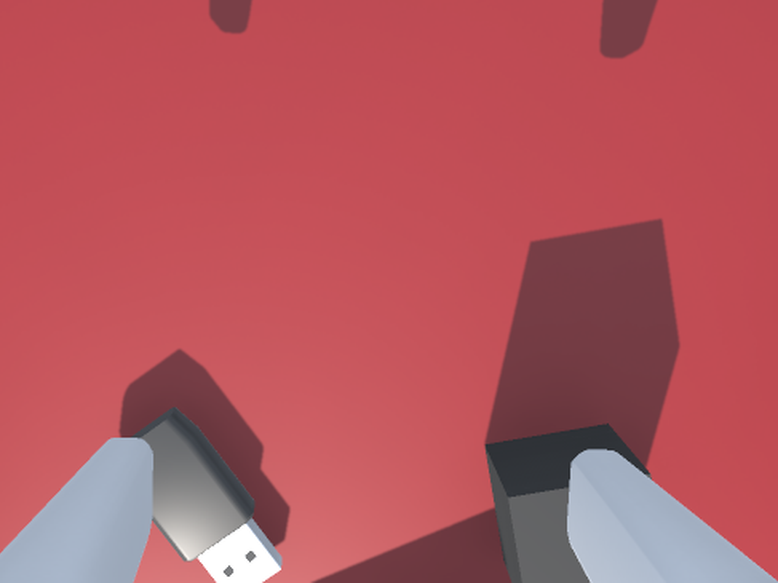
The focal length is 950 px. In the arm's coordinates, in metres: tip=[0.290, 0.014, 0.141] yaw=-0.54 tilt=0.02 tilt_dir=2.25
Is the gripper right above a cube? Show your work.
Cube: pixel (542, 500)
Spot straight below the gripper: (353, 396)
Error right in the image ~ 0.032 m
Error up in the image ~ -0.009 m
Image right, in the arm's axes = (cos(yaw), sin(yaw)) = (cos(-0.54), sin(-0.54)) = (0.858, -0.514)
Image up, in the arm's axes = (-sin(yaw), cos(yaw)) = (0.514, 0.858)
Move = error right * image right + error up * image up = 0.032 * (0.858, -0.514) + (-0.009) * (0.514, 0.858) = (0.023, -0.024) m
New position = tip + move = (0.290, 0.014) + (0.023, -0.024) = (0.313, -0.010) m
Length of the move = sqrt(0.023**2 + (-0.024)**2) = 0.033 m
Lined up (within 0.02 m)? 0.033 >= 0.02, so no
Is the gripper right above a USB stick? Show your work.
USB stick: pixel (205, 503)
Spot straight below the gripper: (353, 396)
Error right in the image ~ -0.028 m
Error up in the image ~ -0.020 m
Image right, in the arm's axes = (cos(yaw), sin(yaw)) = (cos(-0.54), sin(-0.54)) = (0.858, -0.514)
Image up, in the arm's axes = (-sin(yaw), cos(yaw)) = (0.514, 0.858)
Move = error right * image right + error up * image up = -0.028 * (0.858, -0.514) + (-0.020) * (0.514, 0.858) = (-0.034, -0.003) m
New position = tip + move = (0.290, 0.014) + (-0.034, -0.003) = (0.256, 0.011) m
Length of the move = sqrt((-0.034)**2 + (-0.003)**2) = 0.034 m
Lined up (within 0.02 m)? 0.034 >= 0.02, so no
